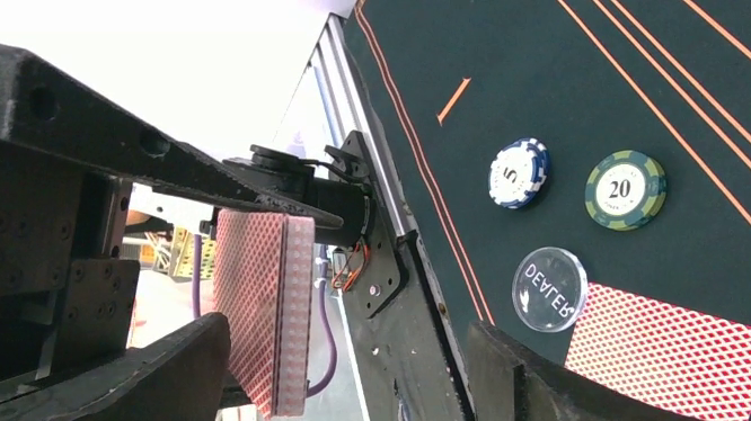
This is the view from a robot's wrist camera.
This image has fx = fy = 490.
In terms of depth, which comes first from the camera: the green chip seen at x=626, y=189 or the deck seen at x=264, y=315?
The deck

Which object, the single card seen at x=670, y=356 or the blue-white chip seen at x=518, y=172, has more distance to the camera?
The blue-white chip

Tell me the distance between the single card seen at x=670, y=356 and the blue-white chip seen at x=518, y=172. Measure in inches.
5.3in

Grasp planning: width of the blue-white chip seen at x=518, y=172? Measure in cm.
3.9cm

